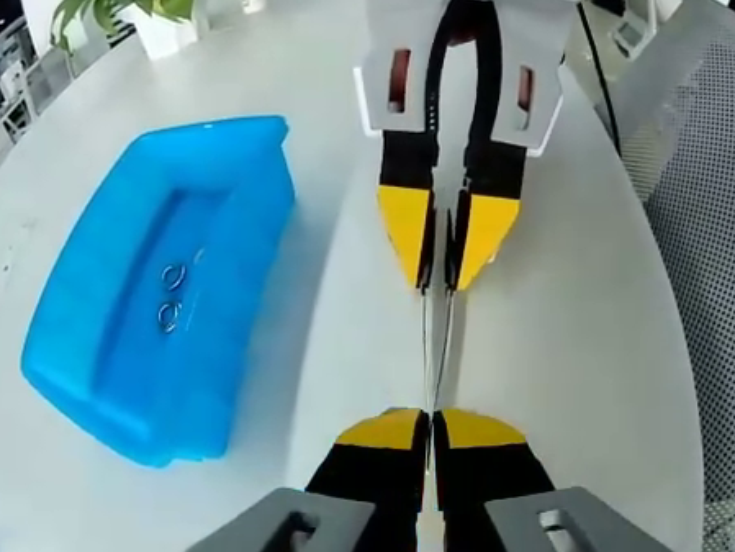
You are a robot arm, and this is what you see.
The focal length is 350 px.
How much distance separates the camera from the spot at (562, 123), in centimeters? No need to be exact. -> 22
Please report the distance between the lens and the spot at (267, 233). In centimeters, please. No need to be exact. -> 17
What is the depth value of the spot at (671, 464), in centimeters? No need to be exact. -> 9
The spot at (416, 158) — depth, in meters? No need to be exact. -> 0.13
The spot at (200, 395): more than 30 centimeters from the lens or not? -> No.
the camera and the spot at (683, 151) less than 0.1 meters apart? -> No.
